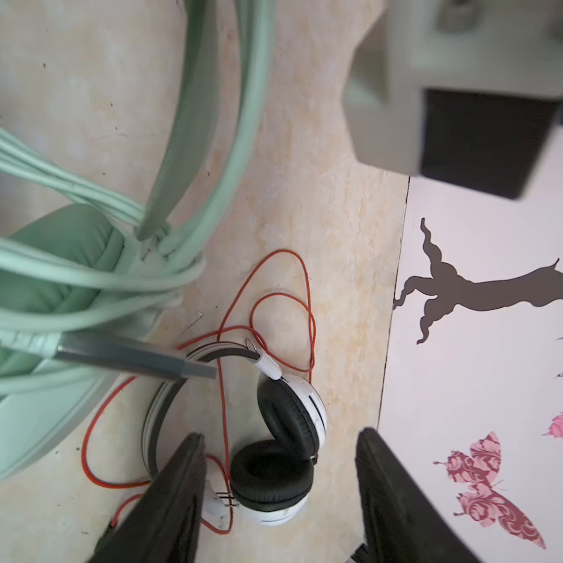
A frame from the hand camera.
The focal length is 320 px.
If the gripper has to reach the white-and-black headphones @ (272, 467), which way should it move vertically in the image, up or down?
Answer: down
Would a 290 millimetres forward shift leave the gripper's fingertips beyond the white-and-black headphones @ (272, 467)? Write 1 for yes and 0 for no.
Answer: 1
